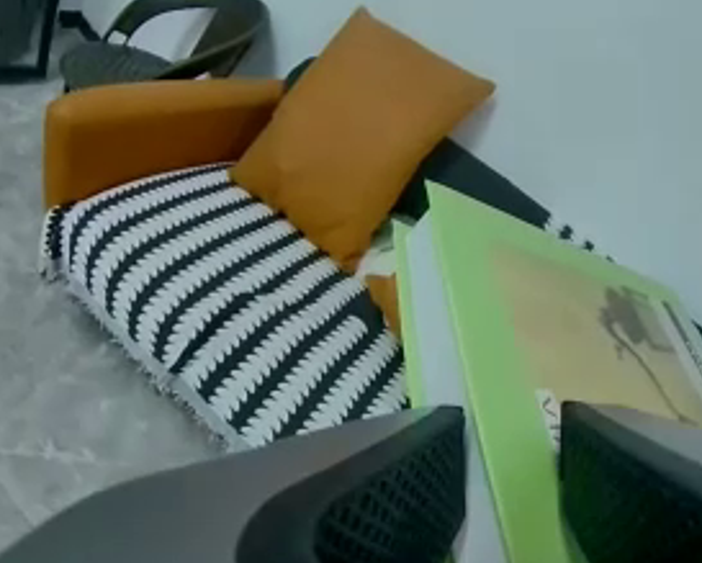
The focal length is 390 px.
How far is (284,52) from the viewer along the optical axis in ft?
3.667

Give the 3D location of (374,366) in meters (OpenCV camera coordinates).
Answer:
(0.038, 0.153, 0.724)

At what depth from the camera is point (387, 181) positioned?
2.594 feet

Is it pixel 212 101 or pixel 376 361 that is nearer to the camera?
pixel 376 361

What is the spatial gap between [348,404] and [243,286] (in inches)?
10.85

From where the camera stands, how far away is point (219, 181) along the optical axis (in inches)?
36.47

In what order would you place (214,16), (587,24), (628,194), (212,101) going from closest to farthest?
(587,24)
(628,194)
(212,101)
(214,16)

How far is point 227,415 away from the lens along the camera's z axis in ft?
2.031

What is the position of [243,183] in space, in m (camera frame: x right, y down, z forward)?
(-0.253, -0.215, 0.921)

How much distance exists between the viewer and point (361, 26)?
32.68 inches

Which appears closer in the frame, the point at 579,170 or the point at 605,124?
the point at 605,124

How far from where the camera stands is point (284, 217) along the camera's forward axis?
0.923 meters

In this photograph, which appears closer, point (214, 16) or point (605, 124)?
point (605, 124)

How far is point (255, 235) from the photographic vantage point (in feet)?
2.783

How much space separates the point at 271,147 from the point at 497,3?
0.615 meters

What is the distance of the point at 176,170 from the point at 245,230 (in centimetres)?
23.7

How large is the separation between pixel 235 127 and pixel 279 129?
0.583 feet

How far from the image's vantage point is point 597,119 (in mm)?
696

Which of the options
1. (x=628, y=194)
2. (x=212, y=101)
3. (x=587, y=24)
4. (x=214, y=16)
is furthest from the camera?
(x=214, y=16)

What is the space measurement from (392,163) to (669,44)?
67.1 cm

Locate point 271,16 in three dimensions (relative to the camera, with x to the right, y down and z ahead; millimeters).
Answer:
(-300, -787, 1093)

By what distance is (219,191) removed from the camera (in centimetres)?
90.0

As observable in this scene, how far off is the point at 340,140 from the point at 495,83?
1.286ft
